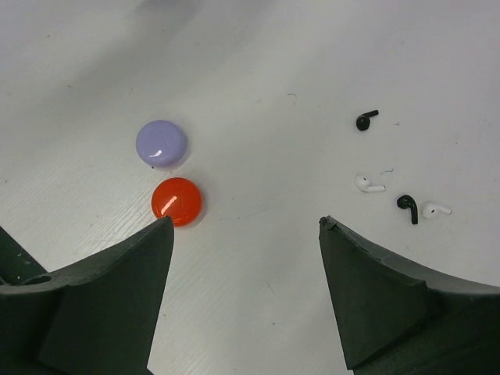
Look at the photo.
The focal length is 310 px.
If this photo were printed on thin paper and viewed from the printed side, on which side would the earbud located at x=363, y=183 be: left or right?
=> right
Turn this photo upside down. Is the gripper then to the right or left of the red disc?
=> left
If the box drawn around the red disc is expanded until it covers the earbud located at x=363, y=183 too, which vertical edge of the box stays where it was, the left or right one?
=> left
